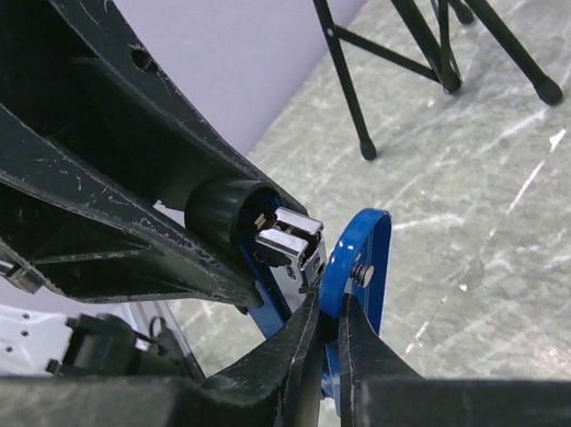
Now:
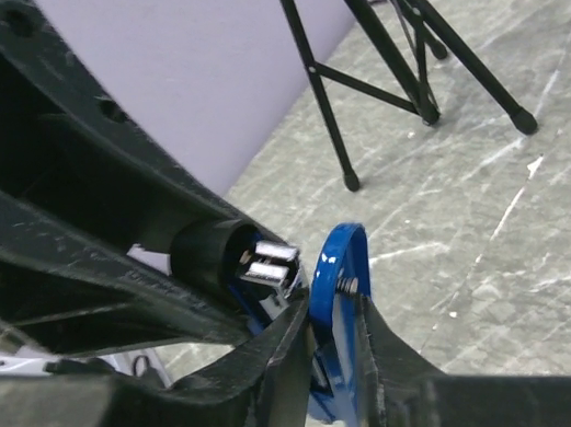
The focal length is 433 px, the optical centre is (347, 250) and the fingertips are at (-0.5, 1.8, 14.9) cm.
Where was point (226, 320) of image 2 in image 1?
[234, 277]
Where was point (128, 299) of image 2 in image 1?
[141, 246]
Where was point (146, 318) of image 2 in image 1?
[157, 268]
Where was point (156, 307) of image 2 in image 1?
[167, 257]
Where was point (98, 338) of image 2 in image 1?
[111, 285]
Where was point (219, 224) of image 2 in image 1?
[238, 183]
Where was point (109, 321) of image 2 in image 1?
[122, 269]
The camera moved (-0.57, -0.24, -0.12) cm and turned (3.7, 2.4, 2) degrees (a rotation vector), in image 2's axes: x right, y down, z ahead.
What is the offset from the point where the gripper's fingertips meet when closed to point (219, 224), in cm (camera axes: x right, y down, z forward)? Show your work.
In image 1: (238, 183)
Lens distortion: small
Corrected for the turn = (238, 183) rotated by (-3.7, -2.4, -2) degrees = (218, 215)
Parallax in y = 215 - 224 = -9 px, too small to triangulate
Depth ≈ 14.8 cm
Right of the camera = (x - centre x) × depth / focal length = (219 - 347) × 14.8 / 433 = -4.4 cm
Down from the camera = (y - centre y) × depth / focal length = (224 - 250) × 14.8 / 433 = -0.9 cm
Offset = (right, down, depth) - fingertips = (-4.4, -0.9, 14.8) - (-0.5, 1.8, 14.9) = (-3.9, -2.7, -0.1) cm
Between the fingers? no
